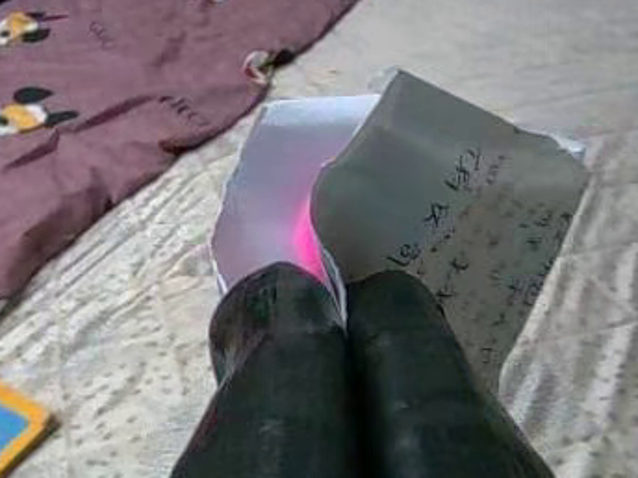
How far from the camera would you say point (10, 49) is in inches? Leave out the unit.

45.4

Which is nearer to the camera, would you say: point (229, 217) or point (127, 138)?

point (229, 217)

closer to camera: point (381, 269) or point (136, 256)?

point (381, 269)

If I'm looking through this camera, how far away is point (17, 378) in inches? Leave out the unit.

24.5

Please determine how far apart point (381, 269) and point (136, 256) are. Use inches. Leave out the unit.

25.9

Give me the depth of point (538, 52). Use inches. Leave out the unit.

41.4

